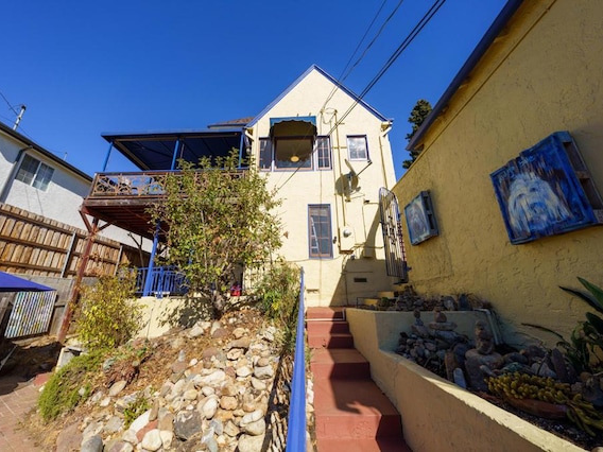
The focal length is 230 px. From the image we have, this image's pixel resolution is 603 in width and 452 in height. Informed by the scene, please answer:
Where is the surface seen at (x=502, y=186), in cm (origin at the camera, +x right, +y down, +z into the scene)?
(256, -52, 312)

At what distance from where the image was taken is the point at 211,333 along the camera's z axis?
4.77 meters

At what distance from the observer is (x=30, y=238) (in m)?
7.03

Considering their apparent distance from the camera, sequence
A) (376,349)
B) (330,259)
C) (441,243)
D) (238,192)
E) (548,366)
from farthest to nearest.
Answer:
(330,259) → (238,192) → (441,243) → (376,349) → (548,366)

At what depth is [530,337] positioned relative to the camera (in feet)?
9.24

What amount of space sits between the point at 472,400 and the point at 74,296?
9977mm

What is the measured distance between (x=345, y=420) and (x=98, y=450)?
3.48 metres

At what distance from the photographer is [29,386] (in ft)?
15.4

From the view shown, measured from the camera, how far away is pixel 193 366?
399cm

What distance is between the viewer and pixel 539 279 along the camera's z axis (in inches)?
110

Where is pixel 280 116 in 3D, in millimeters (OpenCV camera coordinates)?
(-893, -4488, 9299)

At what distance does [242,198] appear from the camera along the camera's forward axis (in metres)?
5.70

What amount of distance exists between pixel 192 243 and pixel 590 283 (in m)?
5.87

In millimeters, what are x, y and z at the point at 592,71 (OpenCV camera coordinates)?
(2812, -1504, 2416)

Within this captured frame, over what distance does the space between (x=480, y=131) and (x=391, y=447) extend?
4.22 metres

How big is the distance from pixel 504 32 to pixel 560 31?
83cm

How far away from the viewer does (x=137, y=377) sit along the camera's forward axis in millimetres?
4040

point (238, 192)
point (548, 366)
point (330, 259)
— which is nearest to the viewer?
point (548, 366)

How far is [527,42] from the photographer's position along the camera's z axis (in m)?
3.05

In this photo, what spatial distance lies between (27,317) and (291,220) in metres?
8.35

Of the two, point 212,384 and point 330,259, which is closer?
point 212,384

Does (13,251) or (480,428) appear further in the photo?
(13,251)

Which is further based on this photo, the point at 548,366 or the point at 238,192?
the point at 238,192
